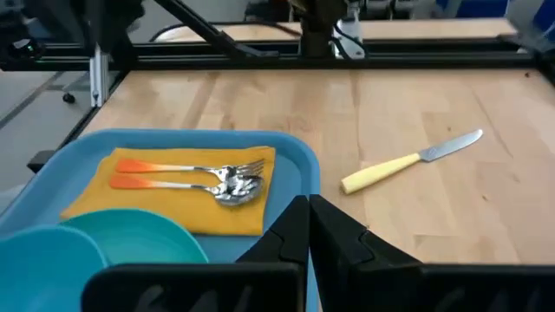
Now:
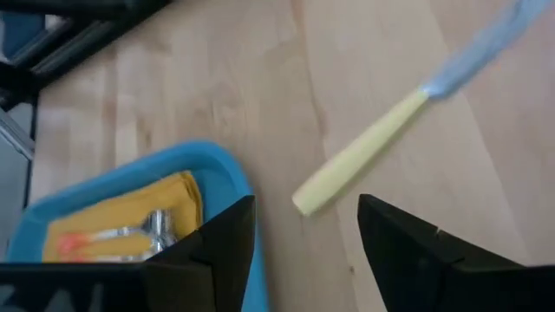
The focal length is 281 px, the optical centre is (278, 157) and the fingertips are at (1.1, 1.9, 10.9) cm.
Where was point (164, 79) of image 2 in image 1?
[255, 101]
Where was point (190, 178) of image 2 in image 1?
[272, 152]
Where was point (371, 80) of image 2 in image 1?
[392, 144]
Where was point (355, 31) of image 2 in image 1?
[386, 122]
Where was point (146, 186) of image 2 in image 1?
[231, 147]
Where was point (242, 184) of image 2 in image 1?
[317, 162]
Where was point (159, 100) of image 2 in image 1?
[248, 110]
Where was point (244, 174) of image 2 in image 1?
[316, 161]
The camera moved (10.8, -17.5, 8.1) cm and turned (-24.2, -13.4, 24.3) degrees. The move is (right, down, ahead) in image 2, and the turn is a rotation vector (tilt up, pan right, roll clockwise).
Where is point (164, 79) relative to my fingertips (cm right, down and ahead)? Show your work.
In image 1: (255, 101)
Lens distortion: small
Without the rotation = (255, 101) rotated by (24.2, 13.4, -24.3) degrees = (268, -36)
Parallax in y = -36 - 79 = -115 px
Pixels from centre = -36 - 157 = -193 px
Depth = (focal length * move down - pixels from centre * move ahead) / parallax = (281 * (-17.5) - (-193) * 8.1) / (-115) = (-4917.5 - (-1563.3)) / (-115) = -3354.2 / (-115) = 29.2 cm
Right of the camera = (x - centre x) * depth / focal length = (164 - 278) * 29.2 / 281 = -11.8 cm
Down from the camera = (y - centre y) * depth / focal length = (79 - 157) * 29.2 / 281 = -8.1 cm
From the fingertips = (right, down, depth) - fingertips = (-11.8, -8.1, 29.2) - (1.1, 1.9, 10.9) = (-12.9, -10.0, 18.3) cm
Between the fingers? no
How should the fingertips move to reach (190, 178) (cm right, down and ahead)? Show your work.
In image 1: (272, 152)
Lens distortion: small
Without the rotation = (272, 152) rotated by (24.2, 13.4, -24.3) degrees = (311, 15)
Parallax in y = 15 - 178 = -163 px
Pixels from centre = 15 - 157 = -142 px
Depth = (focal length * move down - pixels from centre * move ahead) / parallax = (281 * (-17.5) - (-142) * 8.1) / (-163) = (-4917.5 - (-1150.2)) / (-163) = -3767.3 / (-163) = 23.1 cm
Right of the camera = (x - centre x) * depth / focal length = (190 - 278) * 23.1 / 281 = -7.2 cm
Down from the camera = (y - centre y) * depth / focal length = (178 - 157) * 23.1 / 281 = 1.7 cm
From the fingertips = (right, down, depth) - fingertips = (-7.2, 1.7, 23.1) - (1.1, 1.9, 10.9) = (-8.3, -0.2, 12.2) cm
Between the fingers? no
